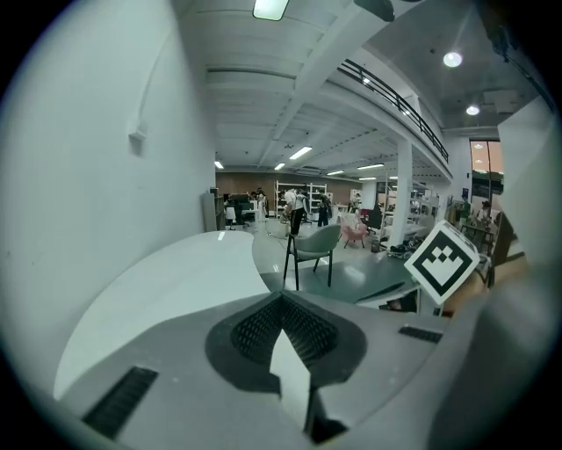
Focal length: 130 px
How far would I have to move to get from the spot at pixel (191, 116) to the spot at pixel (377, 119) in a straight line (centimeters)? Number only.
266.2
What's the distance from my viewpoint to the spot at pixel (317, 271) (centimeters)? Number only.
180.5
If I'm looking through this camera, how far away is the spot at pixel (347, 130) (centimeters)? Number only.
255.9
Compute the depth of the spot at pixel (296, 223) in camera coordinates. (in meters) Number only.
3.740
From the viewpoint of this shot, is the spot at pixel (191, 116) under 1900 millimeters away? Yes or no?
Yes
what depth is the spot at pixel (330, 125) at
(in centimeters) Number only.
244.5
